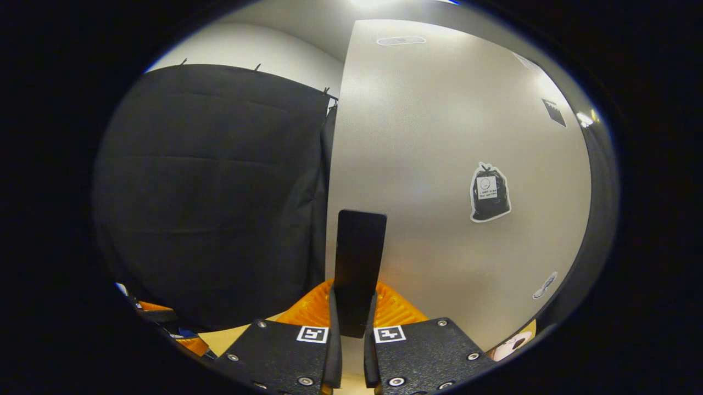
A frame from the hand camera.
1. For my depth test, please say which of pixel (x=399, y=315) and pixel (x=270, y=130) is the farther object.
pixel (x=270, y=130)
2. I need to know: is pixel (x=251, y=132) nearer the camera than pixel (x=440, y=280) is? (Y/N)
N
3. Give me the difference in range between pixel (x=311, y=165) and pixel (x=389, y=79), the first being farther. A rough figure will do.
872 mm
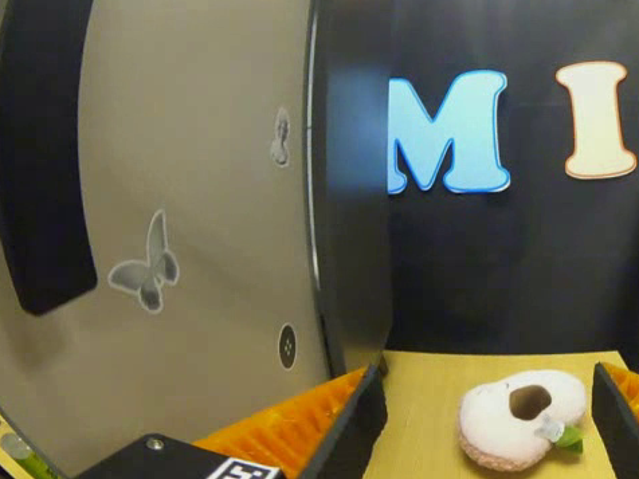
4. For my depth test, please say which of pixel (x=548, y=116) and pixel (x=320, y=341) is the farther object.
pixel (x=548, y=116)
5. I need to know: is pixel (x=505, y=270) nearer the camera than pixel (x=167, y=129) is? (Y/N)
N
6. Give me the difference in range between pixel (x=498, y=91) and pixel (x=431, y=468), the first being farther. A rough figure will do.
317 mm
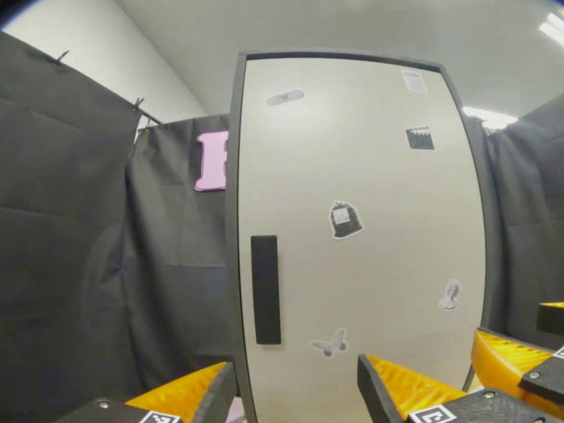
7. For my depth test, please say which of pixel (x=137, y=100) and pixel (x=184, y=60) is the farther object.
pixel (x=184, y=60)
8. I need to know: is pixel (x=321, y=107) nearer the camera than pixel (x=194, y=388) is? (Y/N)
N
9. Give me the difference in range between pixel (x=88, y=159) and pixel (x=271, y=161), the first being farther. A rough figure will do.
487 mm
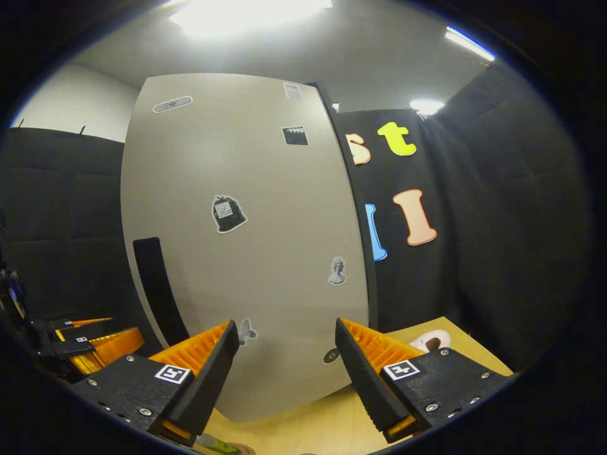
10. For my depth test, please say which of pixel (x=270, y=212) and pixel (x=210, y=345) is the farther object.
pixel (x=270, y=212)
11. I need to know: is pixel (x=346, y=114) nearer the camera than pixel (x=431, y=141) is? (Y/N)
N
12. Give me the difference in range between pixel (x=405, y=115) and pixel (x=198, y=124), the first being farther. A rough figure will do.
794 mm
